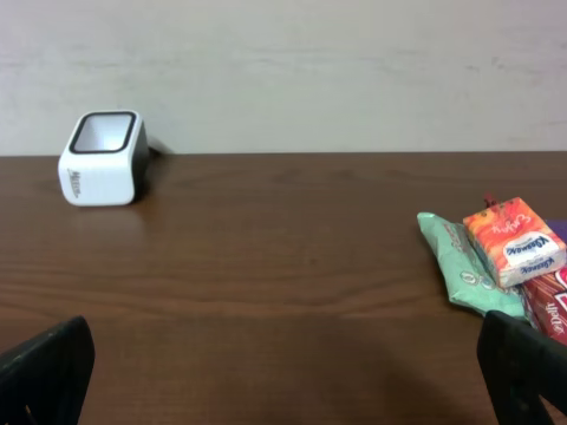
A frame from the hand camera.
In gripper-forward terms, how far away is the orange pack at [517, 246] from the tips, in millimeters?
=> Something like 200 millimeters.
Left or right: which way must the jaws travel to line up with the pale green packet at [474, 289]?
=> It's right for the pale green packet at [474, 289].
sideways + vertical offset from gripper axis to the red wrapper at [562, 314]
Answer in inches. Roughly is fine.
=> To center the red wrapper at [562, 314] on the tool axis, the gripper moves 8 inches to the right and 5 inches down.
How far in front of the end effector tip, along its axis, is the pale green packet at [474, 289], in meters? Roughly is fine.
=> The pale green packet at [474, 289]: 0.19 meters.
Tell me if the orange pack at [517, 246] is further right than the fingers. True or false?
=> true
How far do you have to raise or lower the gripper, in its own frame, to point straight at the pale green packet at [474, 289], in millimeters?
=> The up/down move of the end effector in its own frame that lines it up with the pale green packet at [474, 289] is 117 millimeters down.
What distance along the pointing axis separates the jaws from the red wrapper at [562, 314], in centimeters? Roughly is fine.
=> That'd be 15 centimeters.
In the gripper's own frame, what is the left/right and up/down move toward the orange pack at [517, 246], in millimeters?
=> To line the gripper up with the orange pack at [517, 246] in its own frame, it should move 192 millimeters to the right and 84 millimeters down.
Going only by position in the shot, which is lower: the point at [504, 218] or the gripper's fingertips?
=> The gripper's fingertips are lower in the shot.
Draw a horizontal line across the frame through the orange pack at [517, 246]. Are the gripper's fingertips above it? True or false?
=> False.
